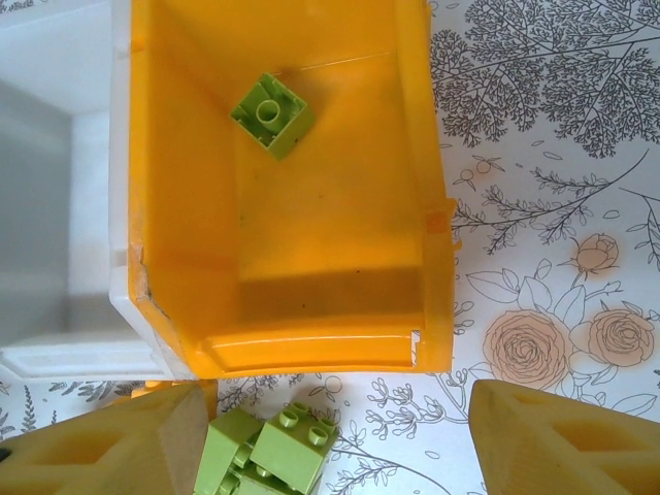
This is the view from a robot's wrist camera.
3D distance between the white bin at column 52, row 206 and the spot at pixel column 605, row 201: 31.3 cm
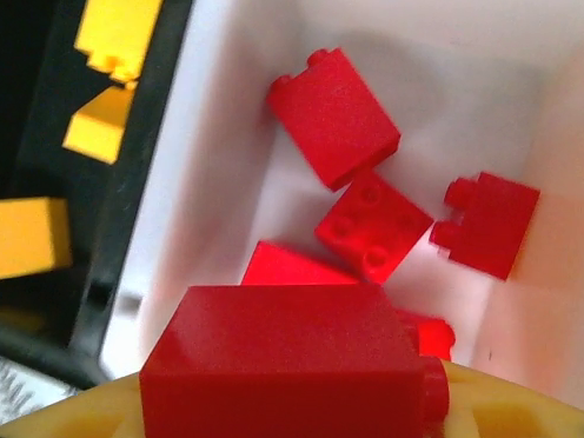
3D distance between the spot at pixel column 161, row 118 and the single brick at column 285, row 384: 8.7 cm
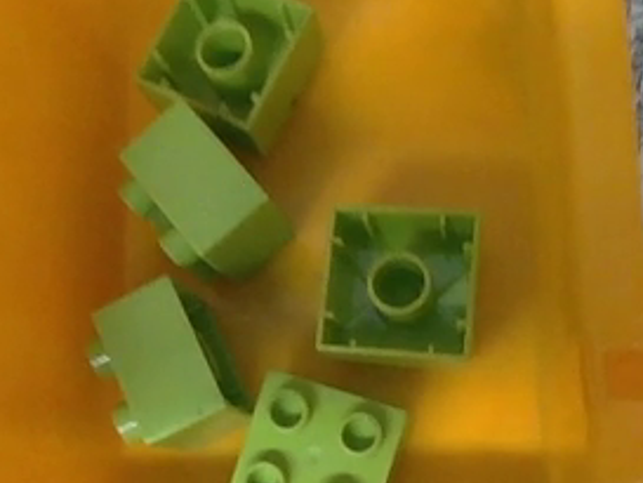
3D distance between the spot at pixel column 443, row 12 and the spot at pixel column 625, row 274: 11.3 cm
